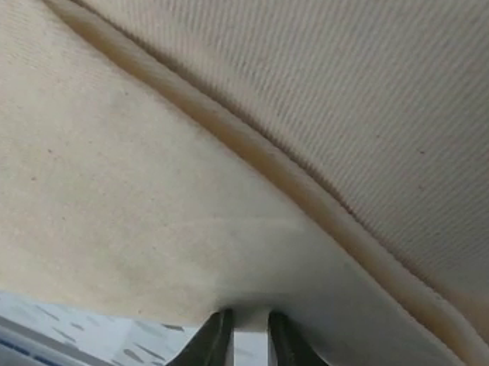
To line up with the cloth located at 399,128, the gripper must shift right.
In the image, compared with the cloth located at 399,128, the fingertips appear lower.
